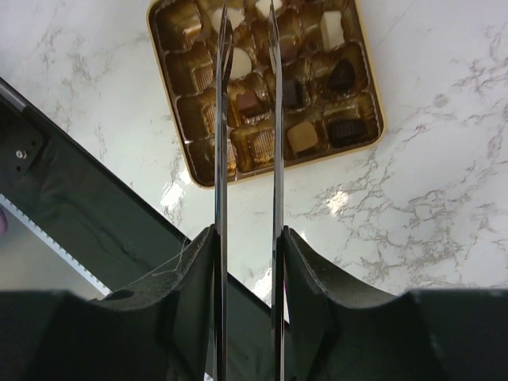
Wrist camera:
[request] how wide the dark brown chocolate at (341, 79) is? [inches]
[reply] About 0.9 in
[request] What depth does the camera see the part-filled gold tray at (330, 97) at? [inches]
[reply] About 11.5 in
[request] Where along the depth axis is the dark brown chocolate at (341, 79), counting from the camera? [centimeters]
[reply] About 28.5 cm
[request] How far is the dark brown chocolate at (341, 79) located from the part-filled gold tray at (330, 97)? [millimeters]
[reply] About 18 mm
